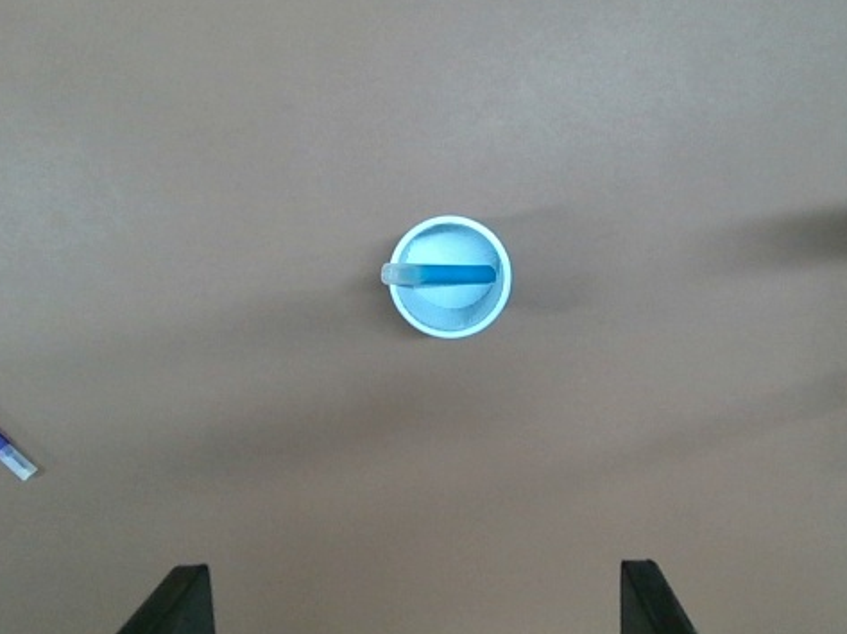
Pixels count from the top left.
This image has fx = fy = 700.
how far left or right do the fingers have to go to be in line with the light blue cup 0.2 inches right
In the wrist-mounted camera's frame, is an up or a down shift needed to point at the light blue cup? up
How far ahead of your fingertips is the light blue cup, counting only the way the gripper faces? 17.1 inches
